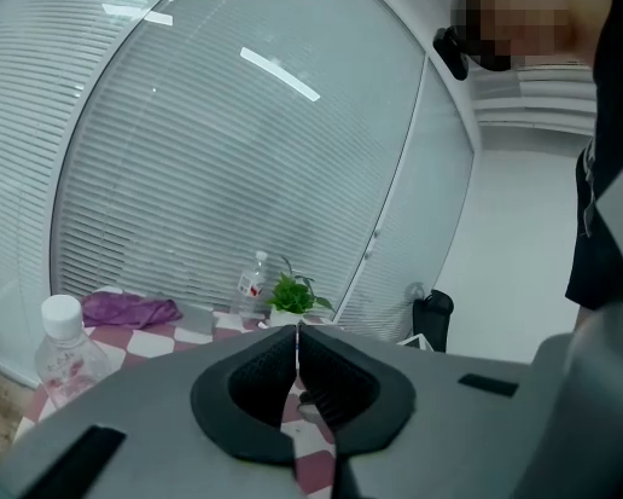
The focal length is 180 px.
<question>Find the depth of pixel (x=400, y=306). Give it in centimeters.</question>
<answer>123.5 cm.</answer>
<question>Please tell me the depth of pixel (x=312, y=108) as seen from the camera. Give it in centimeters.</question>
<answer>Approximately 50.6 cm.</answer>
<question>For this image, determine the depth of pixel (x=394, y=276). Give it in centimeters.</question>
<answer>104.8 cm.</answer>
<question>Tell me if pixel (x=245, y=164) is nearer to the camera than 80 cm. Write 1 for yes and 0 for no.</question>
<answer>1</answer>
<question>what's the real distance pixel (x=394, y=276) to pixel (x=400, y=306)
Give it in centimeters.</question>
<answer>It comes to 34.3 cm.</answer>
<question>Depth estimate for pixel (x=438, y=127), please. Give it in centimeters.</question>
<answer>Roughly 92.9 cm from the viewpoint.</answer>
